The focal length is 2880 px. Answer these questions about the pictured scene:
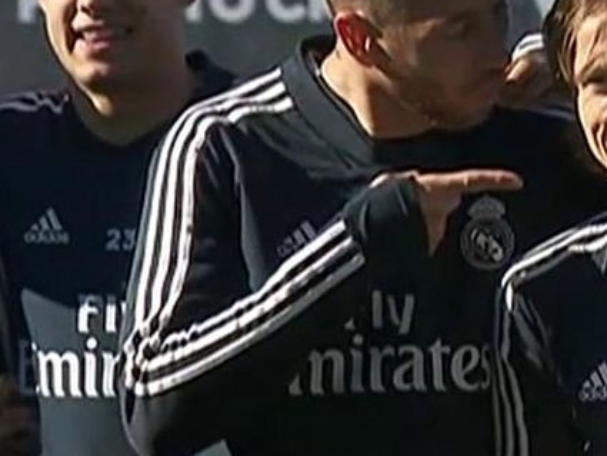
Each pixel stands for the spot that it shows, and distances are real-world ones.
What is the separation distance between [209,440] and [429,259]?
42cm

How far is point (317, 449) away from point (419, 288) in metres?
0.29

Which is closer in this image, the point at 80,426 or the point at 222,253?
the point at 222,253

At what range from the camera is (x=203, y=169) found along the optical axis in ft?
14.3

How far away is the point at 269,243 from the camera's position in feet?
14.2

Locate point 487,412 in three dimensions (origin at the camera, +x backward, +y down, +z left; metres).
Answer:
(-4.33, 0.28, -0.28)

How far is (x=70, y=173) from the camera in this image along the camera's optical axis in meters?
5.35

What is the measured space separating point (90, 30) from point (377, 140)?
1099mm

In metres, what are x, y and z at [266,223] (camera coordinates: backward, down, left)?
(-4.35, -0.01, 0.06)

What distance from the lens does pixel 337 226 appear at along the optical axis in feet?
13.7

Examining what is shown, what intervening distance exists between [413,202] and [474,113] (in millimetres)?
317

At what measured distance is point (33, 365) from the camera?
524cm

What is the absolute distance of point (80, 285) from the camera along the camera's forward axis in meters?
5.26

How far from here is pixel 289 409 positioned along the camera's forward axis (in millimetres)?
4324

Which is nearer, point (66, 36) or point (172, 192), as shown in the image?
point (172, 192)

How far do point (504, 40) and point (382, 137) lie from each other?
0.83 feet

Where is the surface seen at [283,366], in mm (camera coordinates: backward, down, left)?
(-4180, 201, 29)

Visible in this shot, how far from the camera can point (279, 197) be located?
436 centimetres

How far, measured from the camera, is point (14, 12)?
69.5 feet

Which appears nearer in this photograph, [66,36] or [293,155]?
[293,155]

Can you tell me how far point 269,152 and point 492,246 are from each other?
37 cm
